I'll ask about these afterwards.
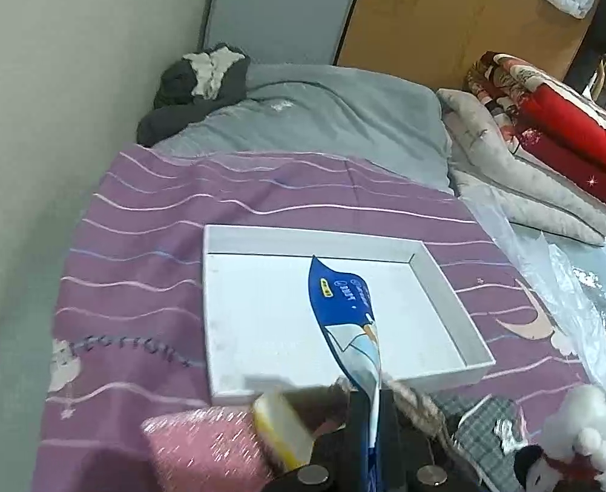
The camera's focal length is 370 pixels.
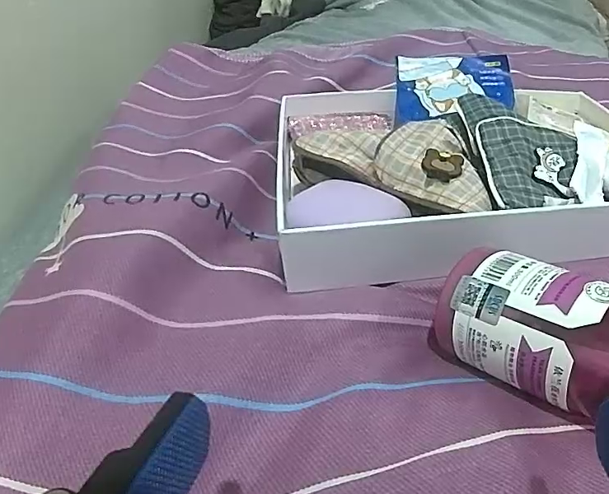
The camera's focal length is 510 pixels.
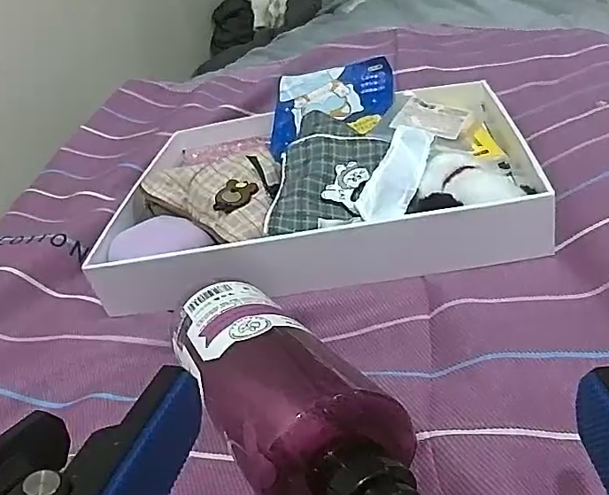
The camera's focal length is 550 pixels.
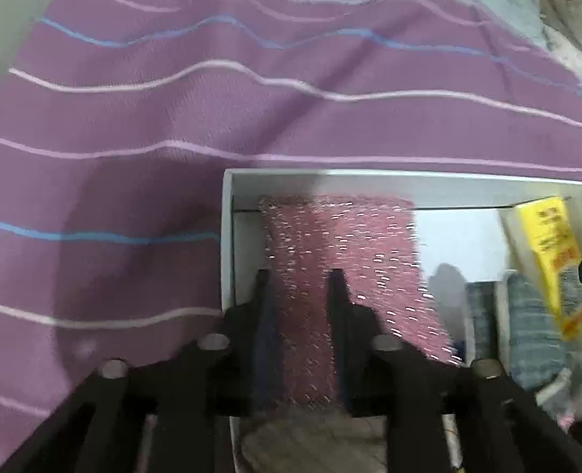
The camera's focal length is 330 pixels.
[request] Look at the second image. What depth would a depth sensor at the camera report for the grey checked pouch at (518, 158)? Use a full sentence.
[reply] The camera is 0.266 meters from the grey checked pouch at (518, 158).
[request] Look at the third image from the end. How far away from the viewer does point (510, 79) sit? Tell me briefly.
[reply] Somewhere near 0.382 meters.
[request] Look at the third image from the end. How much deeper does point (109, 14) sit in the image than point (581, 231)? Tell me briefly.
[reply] About 0.332 meters further away.
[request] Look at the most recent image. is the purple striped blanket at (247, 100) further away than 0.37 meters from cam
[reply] no
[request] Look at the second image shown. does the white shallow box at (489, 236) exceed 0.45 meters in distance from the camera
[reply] no
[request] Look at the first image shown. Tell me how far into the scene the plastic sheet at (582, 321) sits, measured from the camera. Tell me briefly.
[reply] That's 0.525 meters.
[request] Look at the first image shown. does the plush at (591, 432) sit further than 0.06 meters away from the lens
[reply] yes
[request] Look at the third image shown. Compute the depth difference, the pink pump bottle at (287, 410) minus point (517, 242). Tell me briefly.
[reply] -0.103 meters, approximately.
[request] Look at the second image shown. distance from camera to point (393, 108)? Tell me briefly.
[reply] Somewhere near 0.395 meters.
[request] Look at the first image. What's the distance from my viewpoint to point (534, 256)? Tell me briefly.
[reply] The camera is 0.555 meters from point (534, 256).
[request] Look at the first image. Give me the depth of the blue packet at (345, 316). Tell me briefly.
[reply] Close to 0.132 meters.
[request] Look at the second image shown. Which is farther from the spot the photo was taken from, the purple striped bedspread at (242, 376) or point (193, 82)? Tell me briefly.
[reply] Point (193, 82) is more distant.
